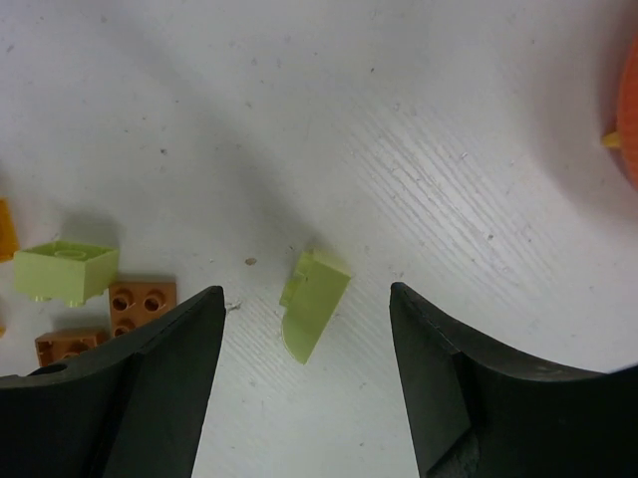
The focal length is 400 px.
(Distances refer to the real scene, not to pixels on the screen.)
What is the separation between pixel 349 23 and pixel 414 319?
0.489ft

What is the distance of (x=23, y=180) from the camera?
0.644 feet

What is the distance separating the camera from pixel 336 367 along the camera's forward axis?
21.7 centimetres

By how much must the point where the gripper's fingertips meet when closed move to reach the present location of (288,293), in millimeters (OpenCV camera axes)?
(-10, 5, 39)

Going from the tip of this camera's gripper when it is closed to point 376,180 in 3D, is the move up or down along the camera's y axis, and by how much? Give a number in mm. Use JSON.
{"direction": "up", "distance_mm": 50}

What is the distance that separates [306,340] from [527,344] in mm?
127

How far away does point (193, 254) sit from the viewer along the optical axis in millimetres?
205

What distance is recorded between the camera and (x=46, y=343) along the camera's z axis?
0.201m

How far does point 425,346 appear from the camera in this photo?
0.320ft

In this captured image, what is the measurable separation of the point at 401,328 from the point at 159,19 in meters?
0.178

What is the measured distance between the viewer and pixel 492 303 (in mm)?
213

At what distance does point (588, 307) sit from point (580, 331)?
1.4 cm

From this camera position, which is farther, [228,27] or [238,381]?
[238,381]

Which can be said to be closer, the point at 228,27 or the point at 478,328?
the point at 228,27

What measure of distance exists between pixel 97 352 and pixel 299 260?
4.68 inches

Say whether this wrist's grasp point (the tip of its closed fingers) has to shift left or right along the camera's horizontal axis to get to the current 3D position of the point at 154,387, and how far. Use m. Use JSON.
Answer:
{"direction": "left", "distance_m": 0.032}

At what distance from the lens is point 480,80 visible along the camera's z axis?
0.632 ft

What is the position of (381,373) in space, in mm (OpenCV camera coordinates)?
(33, 73, 218)

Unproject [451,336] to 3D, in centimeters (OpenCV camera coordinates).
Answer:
(3.0, 2.2, 9.2)

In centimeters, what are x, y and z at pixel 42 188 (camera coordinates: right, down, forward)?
(-14.1, -2.7, 19.7)

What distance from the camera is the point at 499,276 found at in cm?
21.0

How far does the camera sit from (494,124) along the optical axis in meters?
0.197

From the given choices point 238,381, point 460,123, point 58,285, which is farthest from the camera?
point 238,381

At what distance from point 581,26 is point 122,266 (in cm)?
26.0

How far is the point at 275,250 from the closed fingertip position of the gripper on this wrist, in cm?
6.1

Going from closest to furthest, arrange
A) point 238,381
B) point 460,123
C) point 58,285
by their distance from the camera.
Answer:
point 58,285 < point 460,123 < point 238,381
